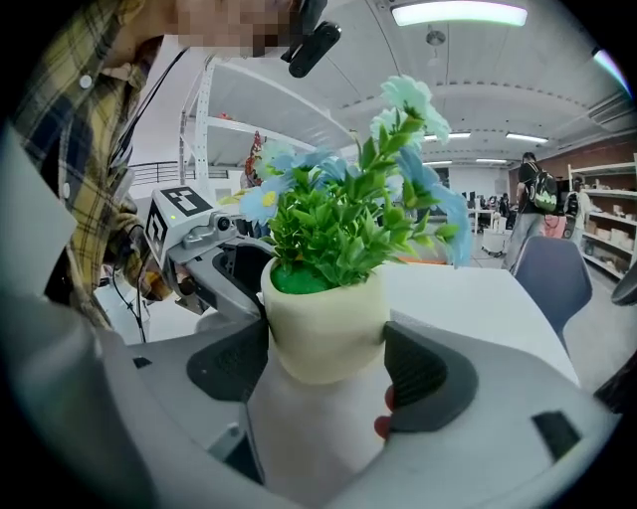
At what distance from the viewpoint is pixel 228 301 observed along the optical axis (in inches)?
4.30

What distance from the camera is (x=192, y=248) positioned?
131mm
